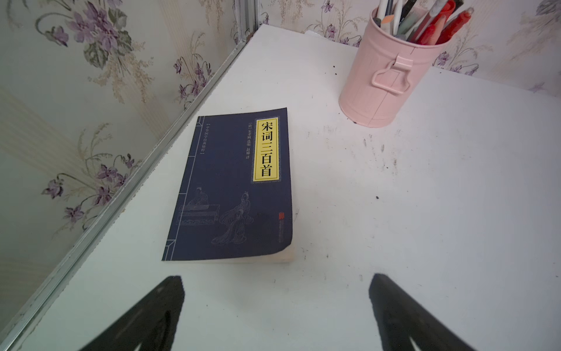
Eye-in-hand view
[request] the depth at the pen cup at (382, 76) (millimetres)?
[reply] The camera is 232 millimetres from the pen cup at (382, 76).
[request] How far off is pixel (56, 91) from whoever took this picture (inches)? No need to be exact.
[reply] Maybe 8 inches.
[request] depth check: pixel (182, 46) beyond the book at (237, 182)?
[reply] Yes
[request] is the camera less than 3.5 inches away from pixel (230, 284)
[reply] No
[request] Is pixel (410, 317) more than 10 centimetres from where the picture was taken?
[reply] No
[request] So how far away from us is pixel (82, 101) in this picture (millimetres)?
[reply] It's about 216 millimetres away.
